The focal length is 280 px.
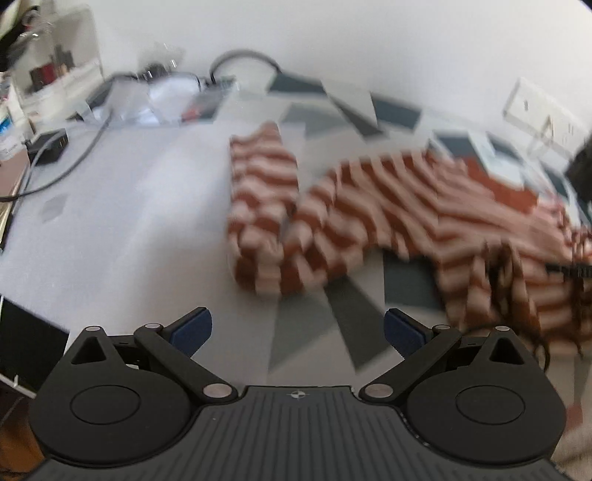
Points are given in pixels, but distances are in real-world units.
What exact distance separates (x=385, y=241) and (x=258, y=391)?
0.212 meters

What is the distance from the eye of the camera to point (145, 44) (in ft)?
1.230

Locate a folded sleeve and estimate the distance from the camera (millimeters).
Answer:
(263, 207), 236 millimeters

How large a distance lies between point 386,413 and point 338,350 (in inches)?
5.91

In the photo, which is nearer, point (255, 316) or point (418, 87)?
point (255, 316)

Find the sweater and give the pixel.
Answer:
[389,215]

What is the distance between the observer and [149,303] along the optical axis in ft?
0.642

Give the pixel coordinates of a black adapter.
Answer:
(50, 144)

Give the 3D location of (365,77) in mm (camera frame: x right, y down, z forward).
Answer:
(128, -313, 438)

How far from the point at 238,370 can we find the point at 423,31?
560mm

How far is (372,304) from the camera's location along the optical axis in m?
0.219

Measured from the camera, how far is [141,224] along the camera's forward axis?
0.239 meters

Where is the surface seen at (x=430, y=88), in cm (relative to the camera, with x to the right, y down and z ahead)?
(26.0, -30.6, 43.3)

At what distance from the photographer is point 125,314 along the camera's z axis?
18.6cm

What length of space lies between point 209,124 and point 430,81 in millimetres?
416

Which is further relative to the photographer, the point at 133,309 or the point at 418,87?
the point at 418,87

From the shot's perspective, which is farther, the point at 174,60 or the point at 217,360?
the point at 174,60

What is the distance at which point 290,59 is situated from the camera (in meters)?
0.424

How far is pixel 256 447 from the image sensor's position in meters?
0.042

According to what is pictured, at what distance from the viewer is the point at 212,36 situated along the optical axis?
0.382 metres
